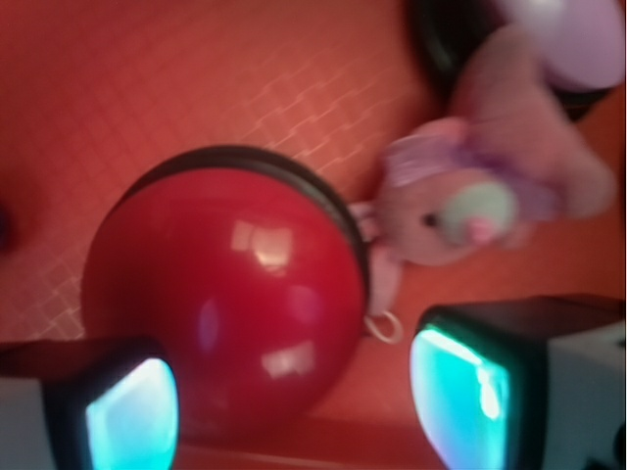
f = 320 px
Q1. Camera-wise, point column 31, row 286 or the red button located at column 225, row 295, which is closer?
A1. the red button located at column 225, row 295

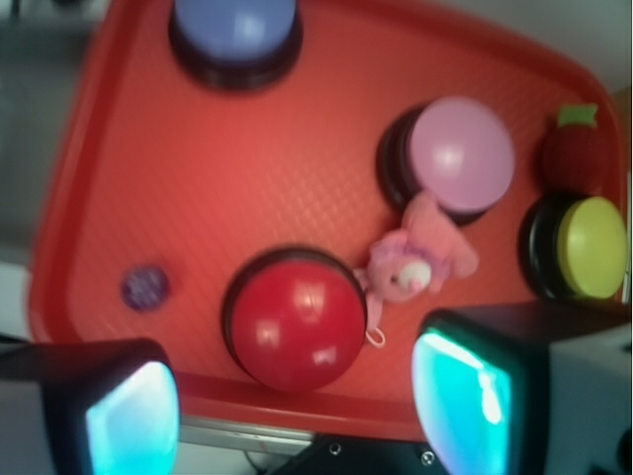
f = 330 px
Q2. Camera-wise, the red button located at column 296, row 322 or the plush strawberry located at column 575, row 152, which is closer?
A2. the red button

